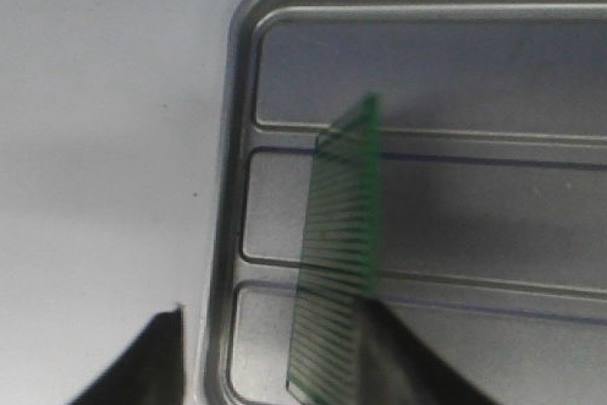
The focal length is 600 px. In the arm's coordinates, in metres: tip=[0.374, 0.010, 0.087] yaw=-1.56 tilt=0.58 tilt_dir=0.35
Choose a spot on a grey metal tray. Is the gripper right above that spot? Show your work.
Grey metal tray: pixel (513, 81)
Going straight down, the gripper lands at: (323, 330)
Error right in the image ≈ 0.063 m
Error up in the image ≈ 0.074 m
Image right, in the arm's axes = (cos(yaw), sin(yaw)) = (cos(-1.56), sin(-1.56)) = (0.011, -1.000)
Image up, in the arm's axes = (-sin(yaw), cos(yaw)) = (1.000, 0.011)
Move = error right × image right + error up × image up = 0.063 × (0.011, -1.000) + 0.074 × (1.000, 0.011) = (0.075, -0.062) m
New position = tip + move = (0.374, 0.010) + (0.075, -0.062) = (0.449, -0.052) m
Distance to move = √(0.075² + (-0.062)²) = 0.097 m
Lined up (within 0.02 m)? 0.097 ≥ 0.02, so no
